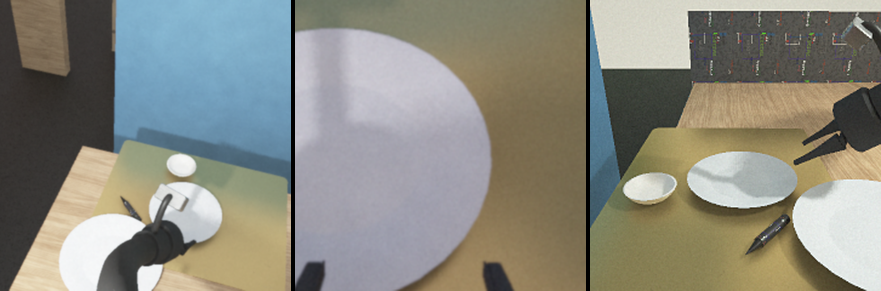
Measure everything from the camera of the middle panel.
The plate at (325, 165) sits 26 cm from the camera.
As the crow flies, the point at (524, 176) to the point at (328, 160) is 12 cm.
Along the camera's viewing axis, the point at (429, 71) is 29 cm out.
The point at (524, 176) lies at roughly 28 cm from the camera.
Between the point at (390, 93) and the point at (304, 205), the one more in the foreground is the point at (304, 205).
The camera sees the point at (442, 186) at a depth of 25 cm.
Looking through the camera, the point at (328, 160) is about 26 cm away.
